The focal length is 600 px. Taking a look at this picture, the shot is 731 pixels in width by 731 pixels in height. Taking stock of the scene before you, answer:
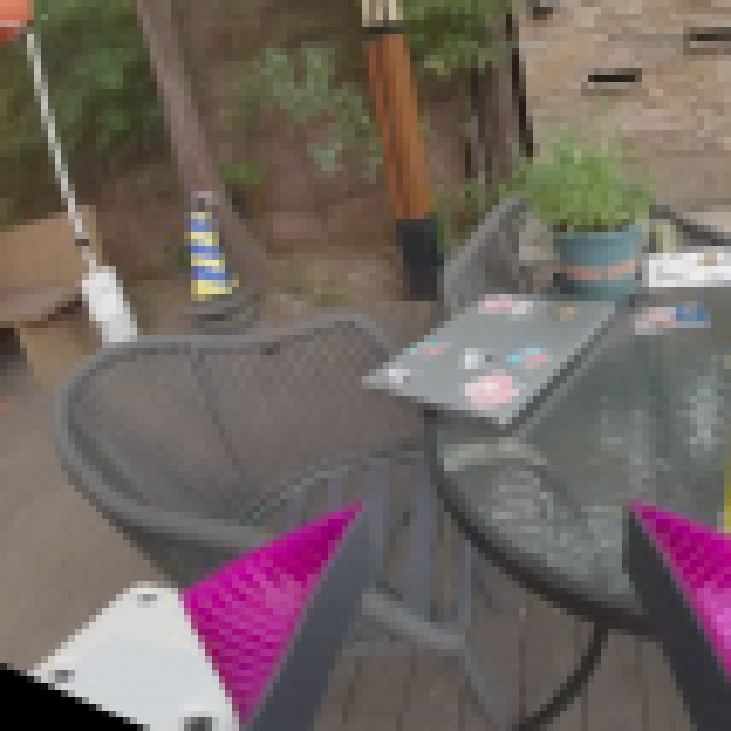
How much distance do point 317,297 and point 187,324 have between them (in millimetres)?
792

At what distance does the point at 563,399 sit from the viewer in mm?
656

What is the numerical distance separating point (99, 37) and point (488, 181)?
105.03 inches

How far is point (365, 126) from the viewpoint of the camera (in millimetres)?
2724

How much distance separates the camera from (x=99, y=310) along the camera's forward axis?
299.0cm

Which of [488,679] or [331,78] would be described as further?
[331,78]

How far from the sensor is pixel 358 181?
11.433ft

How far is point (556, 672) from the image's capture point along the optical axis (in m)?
1.306

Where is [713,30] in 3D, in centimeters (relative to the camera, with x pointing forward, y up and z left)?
(265.0, 194.7, -198.1)

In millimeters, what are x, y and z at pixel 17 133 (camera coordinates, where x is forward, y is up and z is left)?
(3488, 1481, 2614)

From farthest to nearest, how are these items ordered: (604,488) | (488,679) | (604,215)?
(488,679)
(604,215)
(604,488)

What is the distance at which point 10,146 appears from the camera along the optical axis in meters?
3.560

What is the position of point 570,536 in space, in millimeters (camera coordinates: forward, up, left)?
(476, -151, -167)

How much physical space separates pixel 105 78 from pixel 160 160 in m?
0.655

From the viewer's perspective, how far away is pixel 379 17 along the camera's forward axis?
7.848 feet

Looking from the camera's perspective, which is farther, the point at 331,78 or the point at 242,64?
the point at 242,64

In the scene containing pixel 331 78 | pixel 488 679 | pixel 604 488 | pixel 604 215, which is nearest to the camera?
pixel 604 488

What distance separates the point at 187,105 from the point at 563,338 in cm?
290.0

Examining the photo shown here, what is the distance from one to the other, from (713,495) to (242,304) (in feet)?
9.886

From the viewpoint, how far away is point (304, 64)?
257.6 cm

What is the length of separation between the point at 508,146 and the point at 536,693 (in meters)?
3.007

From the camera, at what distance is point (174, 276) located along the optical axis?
385.1cm

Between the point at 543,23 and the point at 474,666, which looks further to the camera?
the point at 543,23
